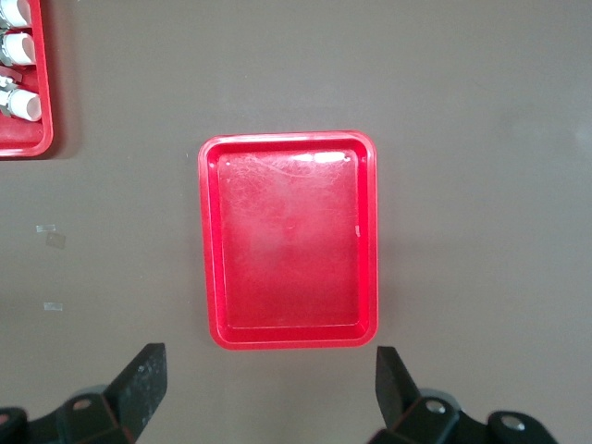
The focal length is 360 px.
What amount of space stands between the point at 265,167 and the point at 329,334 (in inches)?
11.16

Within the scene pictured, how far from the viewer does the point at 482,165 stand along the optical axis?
55.8cm

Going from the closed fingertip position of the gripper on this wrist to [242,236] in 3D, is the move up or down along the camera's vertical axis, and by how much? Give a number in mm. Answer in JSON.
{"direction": "up", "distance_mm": 39}

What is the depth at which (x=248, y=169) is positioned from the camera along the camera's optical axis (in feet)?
1.844

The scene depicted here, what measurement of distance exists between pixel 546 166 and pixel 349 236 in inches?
12.90

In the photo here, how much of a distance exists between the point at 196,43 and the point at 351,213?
0.353 m

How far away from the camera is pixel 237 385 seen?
60.4 centimetres

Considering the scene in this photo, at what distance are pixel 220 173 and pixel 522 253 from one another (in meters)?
0.500

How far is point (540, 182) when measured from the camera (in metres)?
0.559

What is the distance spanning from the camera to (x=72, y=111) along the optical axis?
55.7 cm

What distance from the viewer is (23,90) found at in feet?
1.716

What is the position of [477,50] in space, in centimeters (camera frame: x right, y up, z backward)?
(27.3, 26.3, -53.9)

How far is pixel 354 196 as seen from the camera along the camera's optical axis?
0.564 meters

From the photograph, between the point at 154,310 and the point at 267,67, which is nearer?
the point at 267,67

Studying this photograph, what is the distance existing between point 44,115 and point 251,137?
311mm

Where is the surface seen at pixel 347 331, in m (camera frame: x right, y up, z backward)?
(0.079, -0.174, -0.574)

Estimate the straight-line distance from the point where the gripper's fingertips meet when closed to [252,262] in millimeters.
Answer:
419

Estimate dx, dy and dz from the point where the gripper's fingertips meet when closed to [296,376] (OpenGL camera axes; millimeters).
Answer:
(8, -197, -436)

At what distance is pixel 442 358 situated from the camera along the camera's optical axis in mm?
593

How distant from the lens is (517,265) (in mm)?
575

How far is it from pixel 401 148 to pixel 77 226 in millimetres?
535

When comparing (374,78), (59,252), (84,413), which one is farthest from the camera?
(59,252)

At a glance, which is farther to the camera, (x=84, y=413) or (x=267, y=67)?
(x=267, y=67)

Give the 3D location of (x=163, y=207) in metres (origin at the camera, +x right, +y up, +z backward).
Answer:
(-0.216, 0.025, -0.572)

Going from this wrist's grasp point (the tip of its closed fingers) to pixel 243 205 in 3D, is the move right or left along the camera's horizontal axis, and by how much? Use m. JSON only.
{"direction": "left", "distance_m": 0.076}

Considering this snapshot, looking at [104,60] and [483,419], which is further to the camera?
[483,419]

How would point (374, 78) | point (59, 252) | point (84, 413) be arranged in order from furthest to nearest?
point (59, 252), point (374, 78), point (84, 413)
